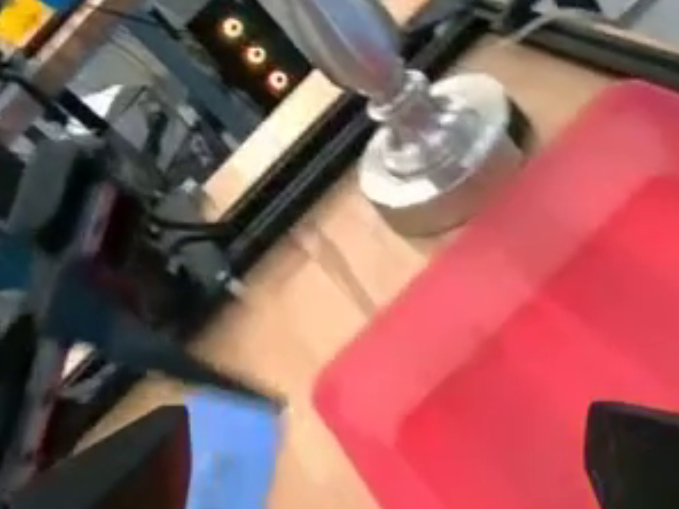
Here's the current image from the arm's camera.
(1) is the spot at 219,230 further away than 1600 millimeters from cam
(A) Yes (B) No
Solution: (B)
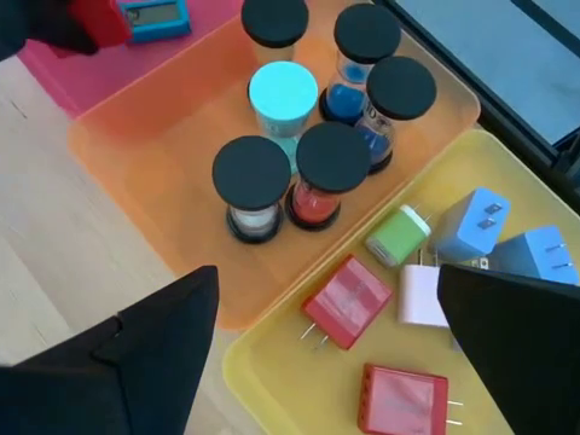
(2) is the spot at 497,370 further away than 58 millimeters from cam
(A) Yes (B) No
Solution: (A)
